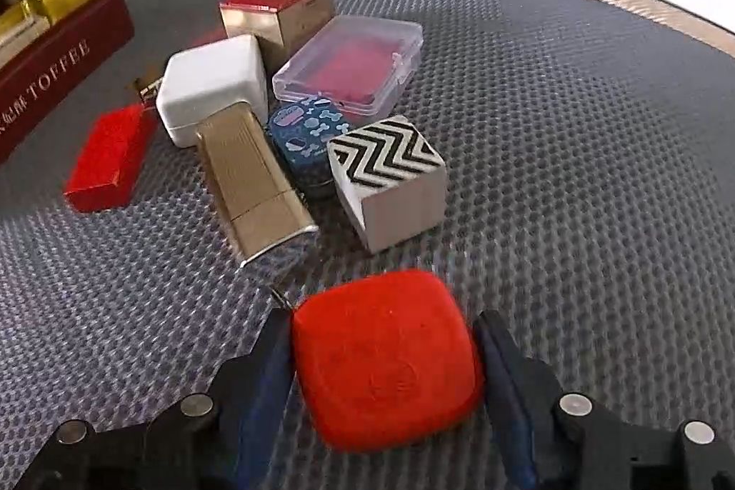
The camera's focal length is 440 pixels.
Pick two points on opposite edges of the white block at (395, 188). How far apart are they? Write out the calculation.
Actual size ≈ 4.2 cm
Opposite edges: (368, 125), (416, 234)
Size in pixels = sqrt((416 - 368)^2 + (234 - 125)^2) = 119 px
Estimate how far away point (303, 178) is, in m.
0.17
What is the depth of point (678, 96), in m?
0.21
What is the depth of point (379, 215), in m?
0.14
